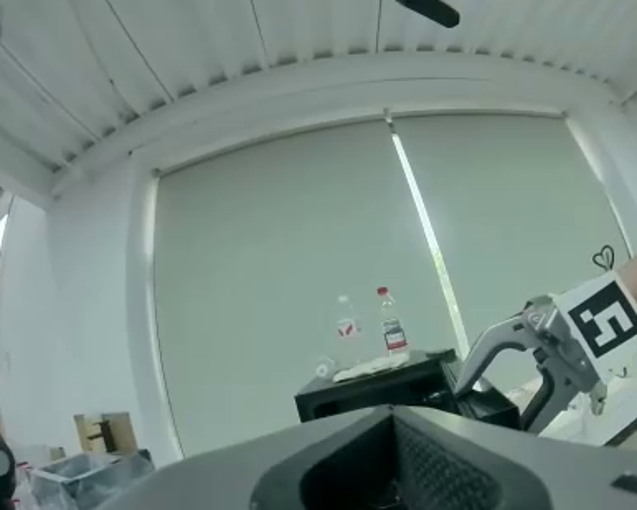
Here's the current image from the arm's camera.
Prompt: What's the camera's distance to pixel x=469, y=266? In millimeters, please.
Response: ~1241mm

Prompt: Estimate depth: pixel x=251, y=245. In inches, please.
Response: ~59.6in

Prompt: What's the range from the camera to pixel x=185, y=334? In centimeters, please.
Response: ~141.9cm

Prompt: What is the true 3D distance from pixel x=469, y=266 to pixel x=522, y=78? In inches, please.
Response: ~68.9in

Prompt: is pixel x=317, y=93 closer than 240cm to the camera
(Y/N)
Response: Y

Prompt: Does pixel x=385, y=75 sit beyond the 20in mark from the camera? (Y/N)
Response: Y

